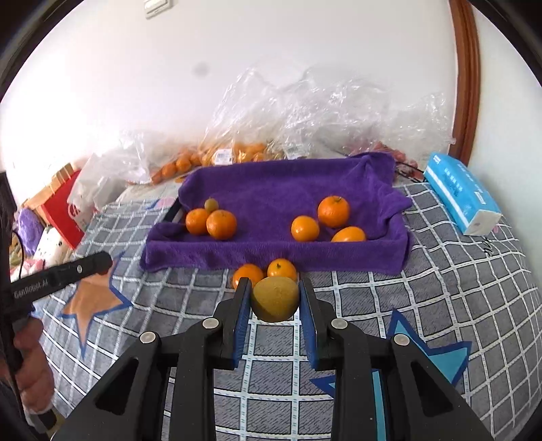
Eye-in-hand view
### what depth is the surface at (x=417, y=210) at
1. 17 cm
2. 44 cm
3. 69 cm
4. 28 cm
4

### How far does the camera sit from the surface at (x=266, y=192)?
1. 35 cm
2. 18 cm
1

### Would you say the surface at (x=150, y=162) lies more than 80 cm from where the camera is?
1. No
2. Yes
1

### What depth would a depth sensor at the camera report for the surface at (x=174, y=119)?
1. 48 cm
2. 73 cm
1

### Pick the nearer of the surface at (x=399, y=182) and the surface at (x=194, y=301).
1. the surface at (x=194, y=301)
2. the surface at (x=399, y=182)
1

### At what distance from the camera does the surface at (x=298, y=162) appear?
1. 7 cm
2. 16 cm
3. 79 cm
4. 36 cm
4

